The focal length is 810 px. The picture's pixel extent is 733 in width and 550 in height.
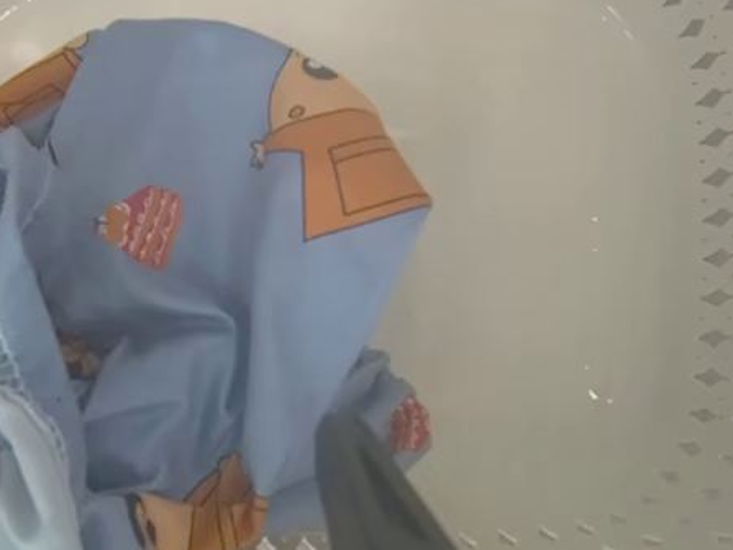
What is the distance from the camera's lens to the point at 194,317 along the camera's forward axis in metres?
0.157

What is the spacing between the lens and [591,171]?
0.262m

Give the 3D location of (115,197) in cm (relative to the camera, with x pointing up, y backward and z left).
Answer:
(1.6, -15.9, 5.1)

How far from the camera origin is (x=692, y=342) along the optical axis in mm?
228

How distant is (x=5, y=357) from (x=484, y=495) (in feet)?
0.501

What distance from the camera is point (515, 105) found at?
0.888 feet

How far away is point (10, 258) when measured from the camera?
0.127m

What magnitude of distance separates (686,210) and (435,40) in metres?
0.091

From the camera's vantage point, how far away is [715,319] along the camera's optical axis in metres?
0.223

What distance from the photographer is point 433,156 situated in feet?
0.871

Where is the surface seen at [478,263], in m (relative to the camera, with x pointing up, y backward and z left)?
(0.003, -0.265, -0.033)

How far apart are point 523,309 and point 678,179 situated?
0.183 ft

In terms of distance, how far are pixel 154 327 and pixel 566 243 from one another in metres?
0.147

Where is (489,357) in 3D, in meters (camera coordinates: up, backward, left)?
(-0.025, -0.259, -0.036)

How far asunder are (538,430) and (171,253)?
0.432 ft

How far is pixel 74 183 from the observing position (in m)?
0.159

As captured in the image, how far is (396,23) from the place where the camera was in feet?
0.873
